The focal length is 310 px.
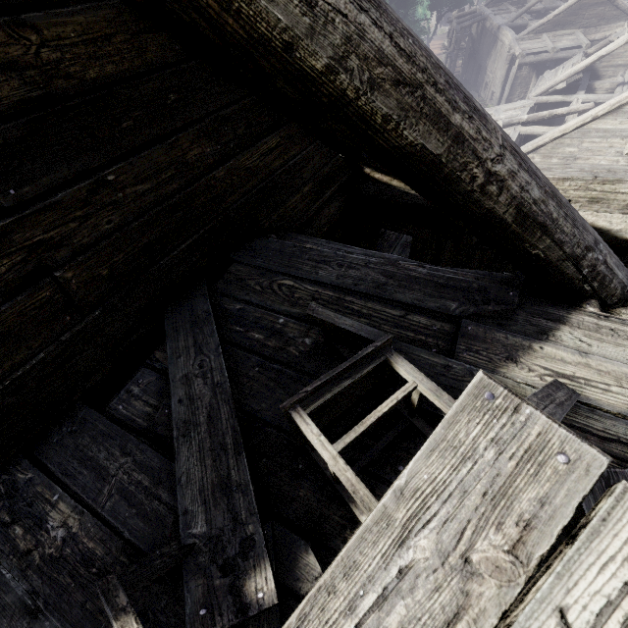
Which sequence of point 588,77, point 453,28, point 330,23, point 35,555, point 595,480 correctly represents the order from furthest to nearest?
point 453,28
point 588,77
point 35,555
point 330,23
point 595,480

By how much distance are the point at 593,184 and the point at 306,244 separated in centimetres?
341

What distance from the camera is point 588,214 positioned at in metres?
3.85

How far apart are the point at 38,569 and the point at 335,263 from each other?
2.59 meters

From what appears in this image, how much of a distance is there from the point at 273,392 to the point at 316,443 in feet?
2.80

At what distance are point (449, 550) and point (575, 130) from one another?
17999 millimetres

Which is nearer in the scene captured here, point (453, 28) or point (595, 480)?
point (595, 480)

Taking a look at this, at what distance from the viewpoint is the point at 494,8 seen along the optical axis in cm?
3284

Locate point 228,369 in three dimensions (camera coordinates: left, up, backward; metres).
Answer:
(0.60, -0.39, -2.20)

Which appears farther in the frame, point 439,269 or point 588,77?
point 588,77

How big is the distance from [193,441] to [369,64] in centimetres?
196

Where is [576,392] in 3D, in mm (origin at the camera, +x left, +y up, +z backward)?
(-1458, -433, -1744)

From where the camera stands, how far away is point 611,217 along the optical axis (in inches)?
147

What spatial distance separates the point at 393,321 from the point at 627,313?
5.47 ft

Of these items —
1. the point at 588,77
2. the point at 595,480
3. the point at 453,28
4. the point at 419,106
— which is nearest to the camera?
the point at 595,480

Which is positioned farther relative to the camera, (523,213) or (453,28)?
(453,28)

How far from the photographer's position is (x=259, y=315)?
8.14ft

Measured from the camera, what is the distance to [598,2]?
22.8 meters

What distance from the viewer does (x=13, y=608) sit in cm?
150

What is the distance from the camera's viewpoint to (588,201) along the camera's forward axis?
3773 millimetres

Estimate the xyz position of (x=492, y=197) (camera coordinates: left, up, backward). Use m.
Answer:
(-0.90, 0.59, -1.58)

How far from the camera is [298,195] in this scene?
3.81 m

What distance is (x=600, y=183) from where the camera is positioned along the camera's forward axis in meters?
3.60
